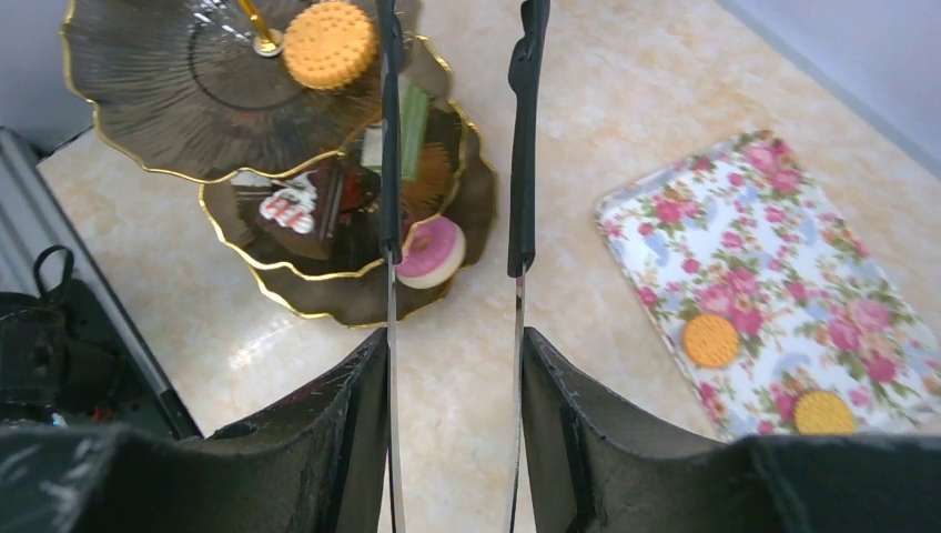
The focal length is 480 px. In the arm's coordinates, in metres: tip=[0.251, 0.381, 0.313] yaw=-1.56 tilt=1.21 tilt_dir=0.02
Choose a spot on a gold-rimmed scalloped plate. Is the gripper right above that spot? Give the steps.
Gold-rimmed scalloped plate: pixel (206, 111)
Going straight down, the gripper lands at: (468, 404)
Error right in the image ≈ -0.132 m
Error up in the image ≈ 0.125 m
Image right, in the arm's axes = (cos(yaw), sin(yaw)) = (cos(-1.56), sin(-1.56)) = (0.011, -1.000)
Image up, in the arm's axes = (-sin(yaw), cos(yaw)) = (1.000, 0.011)
Move = error right * image right + error up * image up = -0.132 * (0.011, -1.000) + 0.125 * (1.000, 0.011) = (0.124, 0.133) m
New position = tip + move = (0.251, 0.381) + (0.124, 0.133) = (0.375, 0.514) m
Distance to move = sqrt(0.124^2 + 0.133^2) = 0.182 m
Lined up (within 0.02 m)? 0.182 >= 0.02, so no
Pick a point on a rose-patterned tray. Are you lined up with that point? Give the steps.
Rose-patterned tray: pixel (734, 243)
Going straight down, the gripper lands at: (468, 404)
Error right in the image ≈ 0.253 m
Error up in the image ≈ 0.148 m
Image right, in the arm's axes = (cos(yaw), sin(yaw)) = (cos(-1.56), sin(-1.56)) = (0.011, -1.000)
Image up, in the arm's axes = (-sin(yaw), cos(yaw)) = (1.000, 0.011)
Move = error right * image right + error up * image up = 0.253 * (0.011, -1.000) + 0.148 * (1.000, 0.011) = (0.151, -0.251) m
New position = tip + move = (0.251, 0.381) + (0.151, -0.251) = (0.402, 0.130) m
Distance to move = sqrt(0.151^2 + (-0.251)^2) = 0.293 m
Lined up (within 0.02 m)? 0.293 >= 0.02, so no
